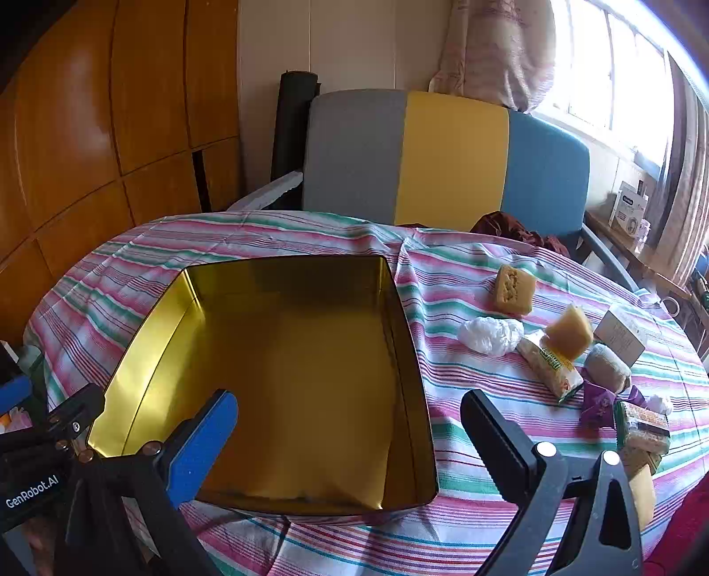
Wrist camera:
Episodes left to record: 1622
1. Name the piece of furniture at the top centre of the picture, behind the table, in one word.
Chair
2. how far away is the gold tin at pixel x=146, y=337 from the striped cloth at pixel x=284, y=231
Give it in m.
around 0.335 m
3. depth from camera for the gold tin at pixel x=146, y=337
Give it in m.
around 0.239 m
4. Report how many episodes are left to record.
1622 episodes
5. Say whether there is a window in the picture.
Yes, there is.
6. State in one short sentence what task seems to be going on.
A robot seems to be about to move the small items on the table into the gold tray.
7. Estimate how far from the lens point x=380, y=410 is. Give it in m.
around 0.231 m
